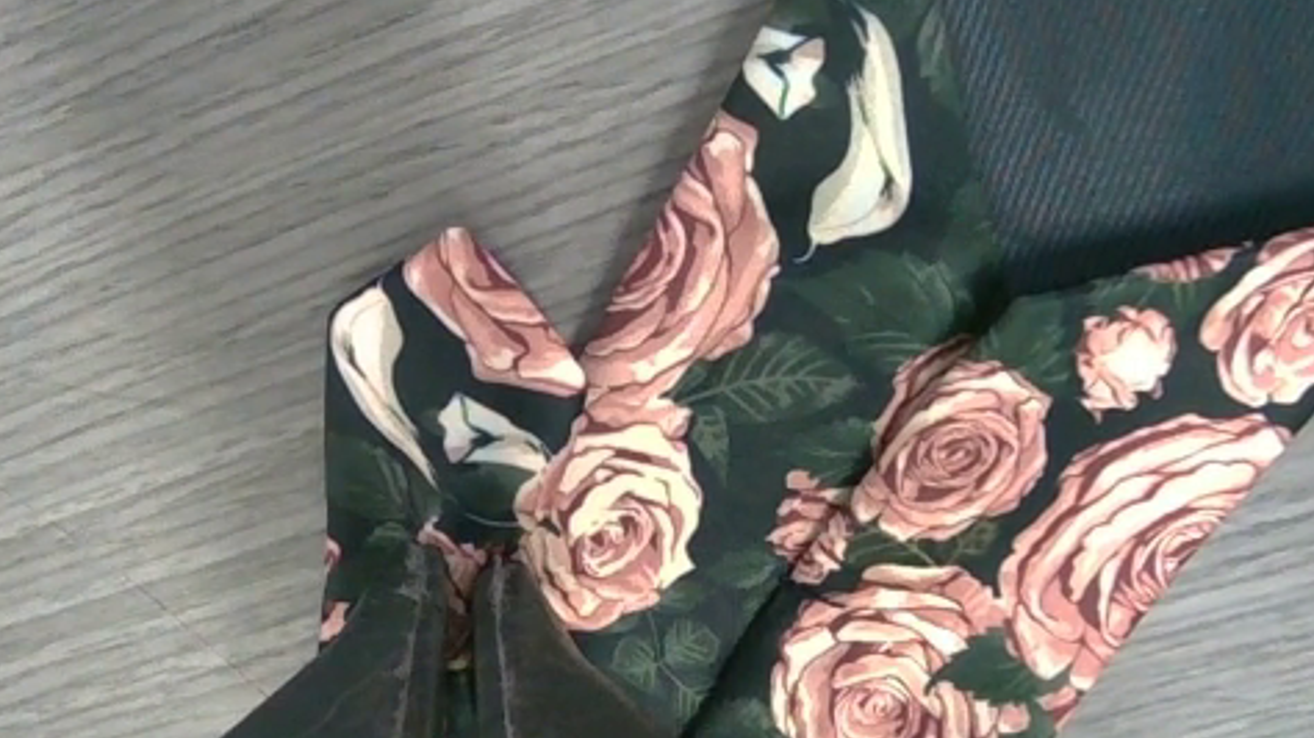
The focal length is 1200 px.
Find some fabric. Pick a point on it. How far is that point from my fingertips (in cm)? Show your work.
Where the fingertips would meet: at (460, 582), depth ≈ 14.9 cm
Fabric: at (1132, 129), depth ≈ 12.6 cm
Forward = object depth − fingertip depth = 12.6 − 14.9 = -2.3 cm
Right of the fingertips ≈ 7.2 cm
Down from the fingertips ≈ -5.1 cm
Distance = √(forward² + right² + down²) = √((-2.3)² + 7.2² + (-5.1)²) = 9.1 cm
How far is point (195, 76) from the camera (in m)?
0.135
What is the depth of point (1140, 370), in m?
0.131
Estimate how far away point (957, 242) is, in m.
0.130
